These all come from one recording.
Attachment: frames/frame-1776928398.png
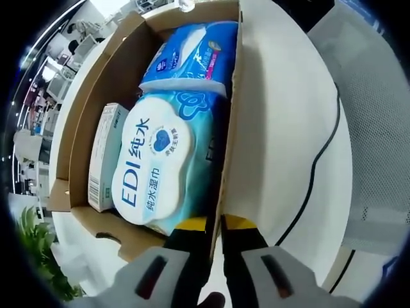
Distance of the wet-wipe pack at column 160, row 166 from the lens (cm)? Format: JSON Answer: {"estimate_cm": 8.7}
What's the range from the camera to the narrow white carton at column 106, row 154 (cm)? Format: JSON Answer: {"estimate_cm": 9.9}
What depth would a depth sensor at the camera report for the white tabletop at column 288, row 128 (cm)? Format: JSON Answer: {"estimate_cm": 13.6}
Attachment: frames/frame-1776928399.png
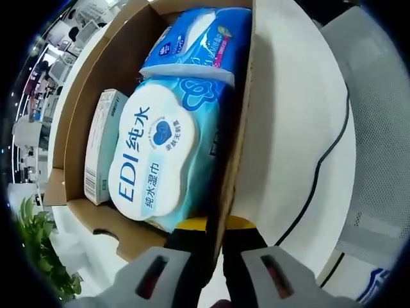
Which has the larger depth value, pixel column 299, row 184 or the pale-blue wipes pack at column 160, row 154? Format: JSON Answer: {"estimate": "pixel column 299, row 184"}
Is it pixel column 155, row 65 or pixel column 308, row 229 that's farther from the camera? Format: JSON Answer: {"estimate": "pixel column 308, row 229"}
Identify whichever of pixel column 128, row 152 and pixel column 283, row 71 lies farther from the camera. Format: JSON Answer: {"estimate": "pixel column 283, row 71"}
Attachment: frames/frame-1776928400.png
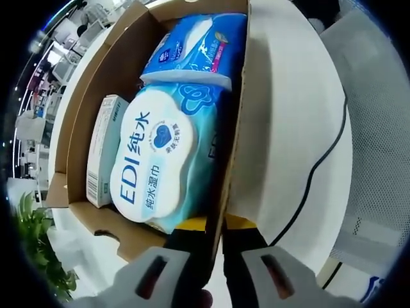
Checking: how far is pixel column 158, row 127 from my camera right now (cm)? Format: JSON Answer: {"estimate_cm": 8.6}
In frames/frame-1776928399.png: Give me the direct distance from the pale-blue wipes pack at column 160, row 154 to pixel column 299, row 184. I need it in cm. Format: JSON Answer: {"estimate_cm": 13.6}
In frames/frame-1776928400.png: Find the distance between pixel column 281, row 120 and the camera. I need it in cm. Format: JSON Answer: {"estimate_cm": 13.3}
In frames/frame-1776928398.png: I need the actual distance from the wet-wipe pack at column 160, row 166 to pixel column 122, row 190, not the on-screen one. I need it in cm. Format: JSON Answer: {"estimate_cm": 4.4}
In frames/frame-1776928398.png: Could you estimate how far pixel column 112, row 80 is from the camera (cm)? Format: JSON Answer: {"estimate_cm": 11.0}
